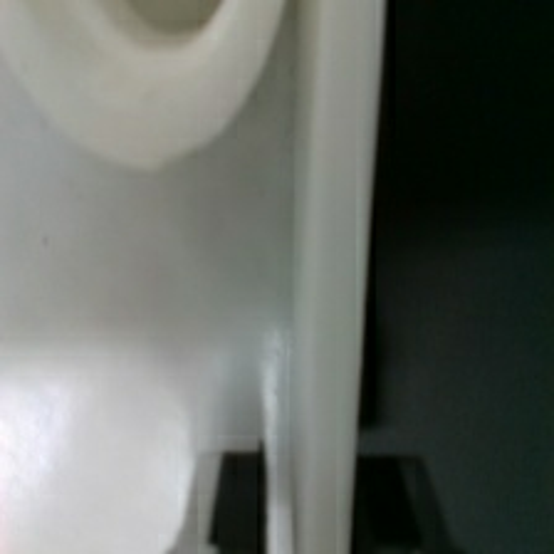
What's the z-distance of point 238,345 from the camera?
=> 63 mm.
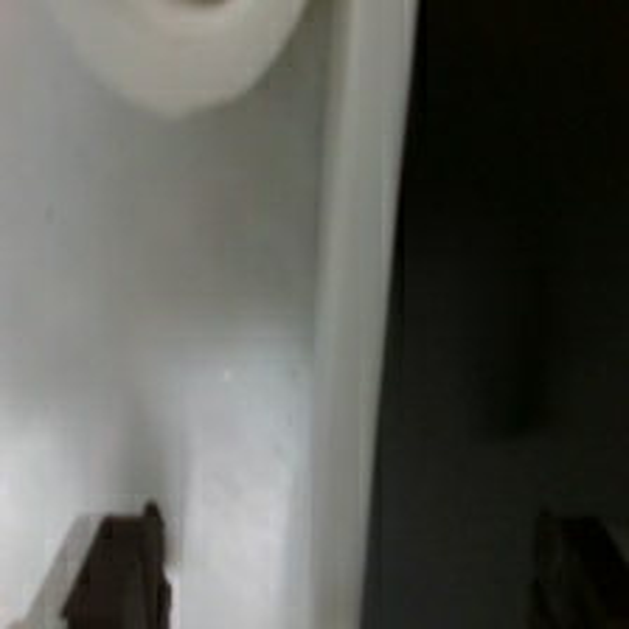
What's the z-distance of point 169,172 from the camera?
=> 85 mm.
